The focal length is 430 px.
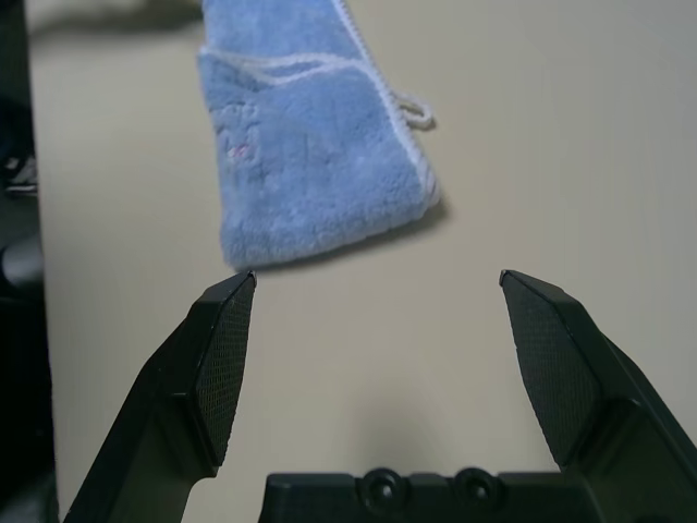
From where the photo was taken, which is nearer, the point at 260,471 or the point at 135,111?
the point at 260,471

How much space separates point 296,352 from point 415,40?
0.774 feet

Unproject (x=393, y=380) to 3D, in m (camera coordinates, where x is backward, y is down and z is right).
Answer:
(-0.223, 0.062, 0.027)

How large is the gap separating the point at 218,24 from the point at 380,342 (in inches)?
10.48

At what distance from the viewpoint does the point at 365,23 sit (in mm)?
326

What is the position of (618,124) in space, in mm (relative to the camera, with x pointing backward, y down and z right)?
(-252, -81, 163)

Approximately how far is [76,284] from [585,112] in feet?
1.091

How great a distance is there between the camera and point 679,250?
0.217 metres

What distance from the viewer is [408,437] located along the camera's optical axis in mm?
210

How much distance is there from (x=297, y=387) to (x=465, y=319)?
0.096m

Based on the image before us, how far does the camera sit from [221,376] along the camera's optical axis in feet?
0.314

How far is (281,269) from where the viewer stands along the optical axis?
0.259m

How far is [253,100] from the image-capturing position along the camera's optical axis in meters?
0.286

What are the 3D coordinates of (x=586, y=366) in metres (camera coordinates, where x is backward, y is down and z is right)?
(-0.080, 0.020, 0.046)

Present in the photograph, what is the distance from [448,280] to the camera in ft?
0.780

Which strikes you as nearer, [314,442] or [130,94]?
[314,442]

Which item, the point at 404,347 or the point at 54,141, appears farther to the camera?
the point at 54,141

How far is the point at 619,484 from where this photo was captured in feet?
0.247

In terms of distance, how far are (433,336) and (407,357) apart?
18mm

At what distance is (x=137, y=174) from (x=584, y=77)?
303mm

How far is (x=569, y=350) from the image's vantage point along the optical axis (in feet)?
0.285
